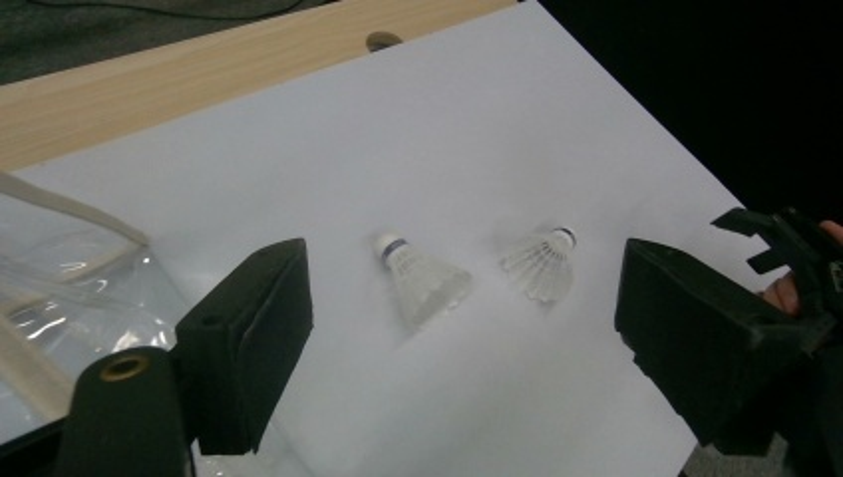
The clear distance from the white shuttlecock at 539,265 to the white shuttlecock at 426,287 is 6 cm.
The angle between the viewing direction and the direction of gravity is 31°.
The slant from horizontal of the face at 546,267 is 2°.
